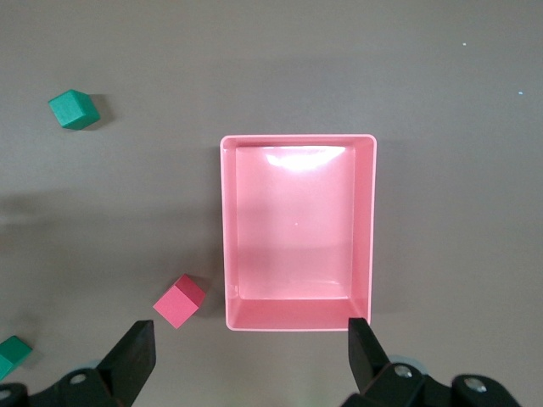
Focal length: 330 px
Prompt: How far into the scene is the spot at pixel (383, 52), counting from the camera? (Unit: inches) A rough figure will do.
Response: It's 23 in away.

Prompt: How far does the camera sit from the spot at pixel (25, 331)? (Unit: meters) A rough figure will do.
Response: The camera is 0.66 m from the spot at pixel (25, 331).

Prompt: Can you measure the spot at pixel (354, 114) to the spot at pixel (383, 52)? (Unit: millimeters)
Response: I get 117 mm.

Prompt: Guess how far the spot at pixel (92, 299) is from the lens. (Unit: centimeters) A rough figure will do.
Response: Close to 65 cm.

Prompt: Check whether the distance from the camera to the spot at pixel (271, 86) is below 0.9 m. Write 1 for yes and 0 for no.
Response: 1

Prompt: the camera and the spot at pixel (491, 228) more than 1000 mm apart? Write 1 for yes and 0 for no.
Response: 0

